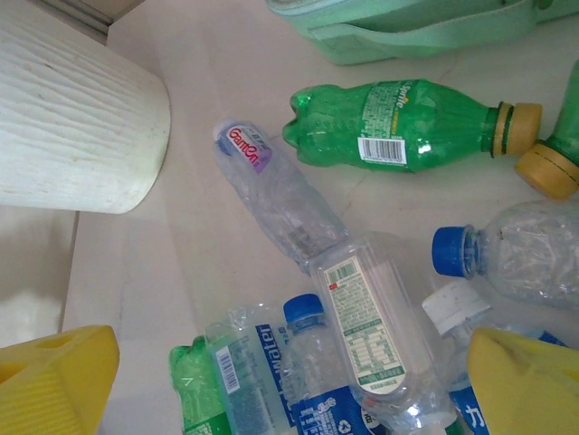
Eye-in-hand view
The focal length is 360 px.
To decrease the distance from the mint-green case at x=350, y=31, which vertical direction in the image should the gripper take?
up
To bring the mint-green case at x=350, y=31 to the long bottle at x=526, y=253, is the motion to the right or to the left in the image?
right
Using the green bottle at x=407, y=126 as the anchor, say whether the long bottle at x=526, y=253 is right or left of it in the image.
right
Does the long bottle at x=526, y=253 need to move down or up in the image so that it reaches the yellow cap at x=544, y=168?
up
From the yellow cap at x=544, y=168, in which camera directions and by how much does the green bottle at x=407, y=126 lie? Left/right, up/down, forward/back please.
left: 2 inches, up: 1 inch, forward: 1 inch
